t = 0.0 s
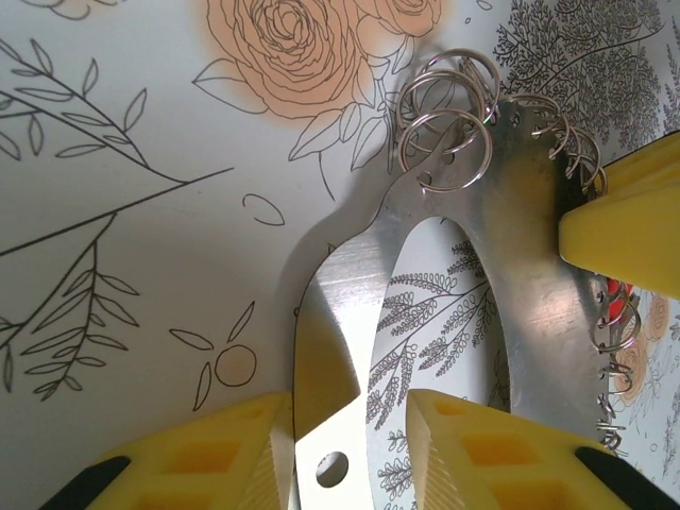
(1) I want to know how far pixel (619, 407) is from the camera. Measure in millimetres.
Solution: 200
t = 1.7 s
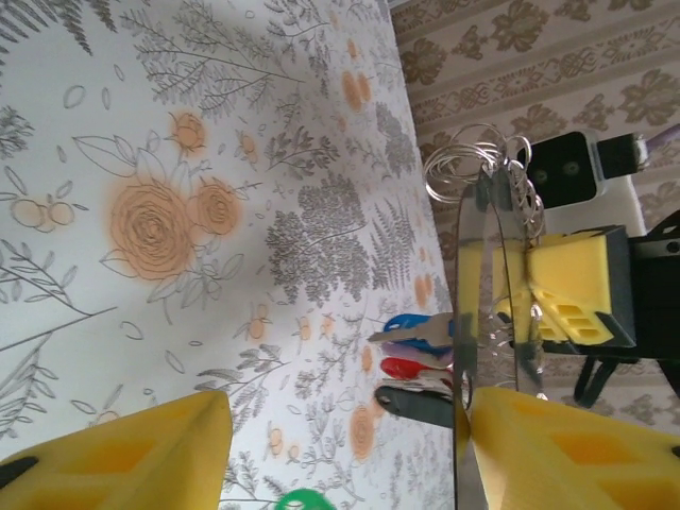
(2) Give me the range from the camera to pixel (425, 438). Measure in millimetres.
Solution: 434
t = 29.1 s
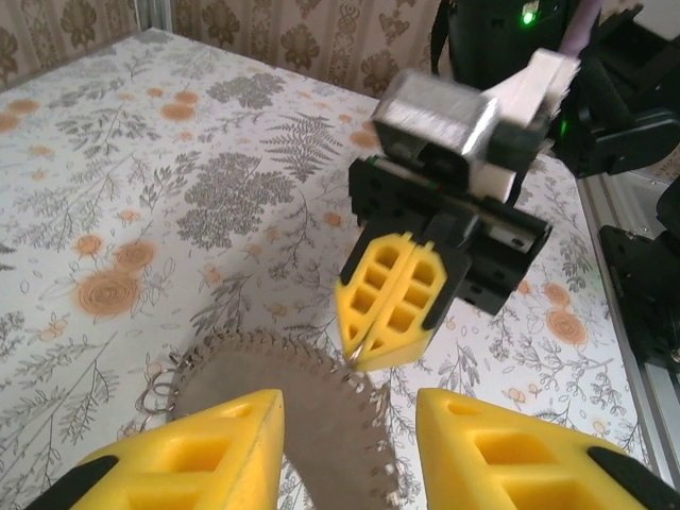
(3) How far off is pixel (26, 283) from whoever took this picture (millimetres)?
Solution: 307
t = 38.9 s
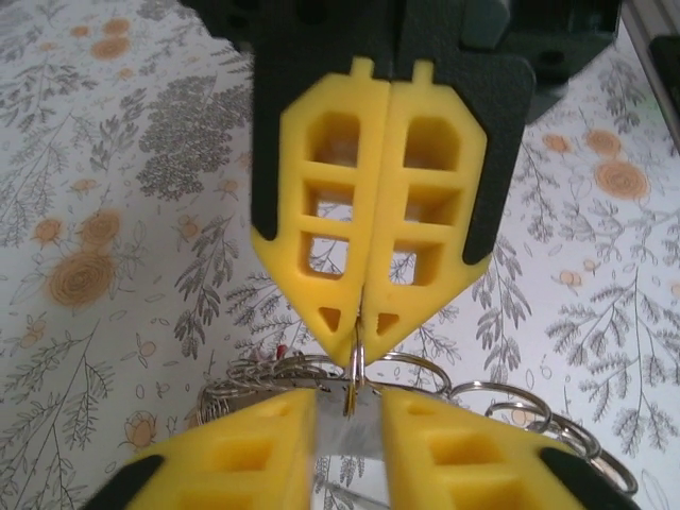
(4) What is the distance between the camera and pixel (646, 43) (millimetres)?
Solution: 411
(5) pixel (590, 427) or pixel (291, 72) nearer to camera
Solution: pixel (291, 72)
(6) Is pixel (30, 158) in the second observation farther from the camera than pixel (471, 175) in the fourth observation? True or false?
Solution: true
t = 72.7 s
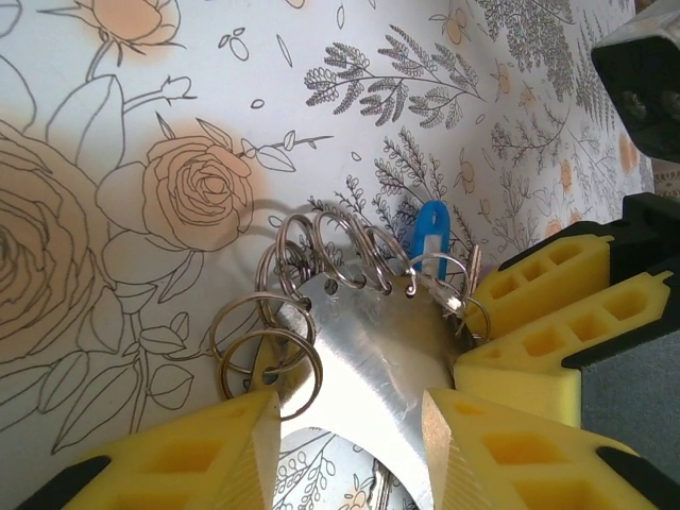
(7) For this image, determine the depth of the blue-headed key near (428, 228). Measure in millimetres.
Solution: 140
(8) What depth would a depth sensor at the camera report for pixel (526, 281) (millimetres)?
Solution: 147
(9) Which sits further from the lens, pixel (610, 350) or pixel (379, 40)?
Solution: pixel (379, 40)
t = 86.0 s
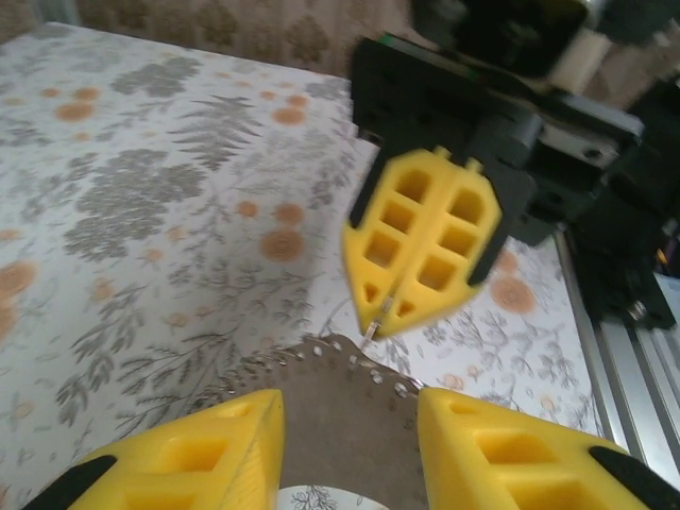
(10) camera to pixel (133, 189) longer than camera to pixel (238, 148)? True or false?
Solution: false
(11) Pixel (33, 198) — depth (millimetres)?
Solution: 362
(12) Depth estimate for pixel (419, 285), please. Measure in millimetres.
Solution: 135
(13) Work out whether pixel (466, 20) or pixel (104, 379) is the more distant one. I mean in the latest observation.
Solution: pixel (104, 379)
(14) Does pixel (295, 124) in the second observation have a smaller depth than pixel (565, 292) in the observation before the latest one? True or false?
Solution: false
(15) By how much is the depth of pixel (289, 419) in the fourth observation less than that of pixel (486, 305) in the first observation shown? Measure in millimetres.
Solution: 62
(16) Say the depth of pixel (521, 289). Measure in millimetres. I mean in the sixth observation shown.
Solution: 360
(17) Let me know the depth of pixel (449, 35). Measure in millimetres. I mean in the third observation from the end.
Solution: 73
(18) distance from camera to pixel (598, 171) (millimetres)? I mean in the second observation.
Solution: 236
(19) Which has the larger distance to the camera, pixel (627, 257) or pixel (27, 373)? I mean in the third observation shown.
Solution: pixel (627, 257)
